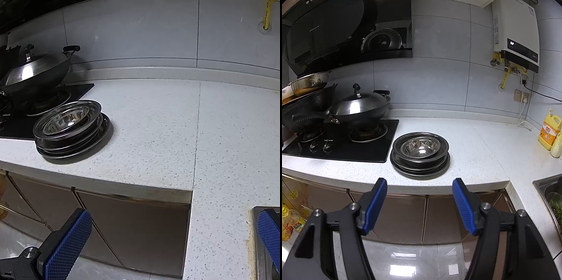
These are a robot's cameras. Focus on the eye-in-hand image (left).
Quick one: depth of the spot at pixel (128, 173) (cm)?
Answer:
39.1
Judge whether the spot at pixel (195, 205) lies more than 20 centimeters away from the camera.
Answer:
yes
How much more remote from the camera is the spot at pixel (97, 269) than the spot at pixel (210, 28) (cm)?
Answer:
28.4
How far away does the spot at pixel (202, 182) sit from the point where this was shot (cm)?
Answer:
34.8
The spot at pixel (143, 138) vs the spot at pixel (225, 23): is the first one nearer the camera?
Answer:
yes
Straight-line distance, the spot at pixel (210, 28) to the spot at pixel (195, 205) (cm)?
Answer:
65.9
